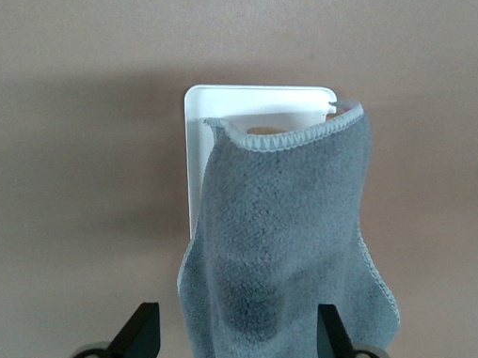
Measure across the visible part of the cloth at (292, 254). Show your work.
Real span ≈ 11.0 cm
Opposite edges: (180, 272), (363, 244)
Apparent span = √((363 − 180)² + (272 − 244)²) = 185 px
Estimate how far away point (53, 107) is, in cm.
23.2
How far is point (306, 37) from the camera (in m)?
0.24
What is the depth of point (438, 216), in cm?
31.5
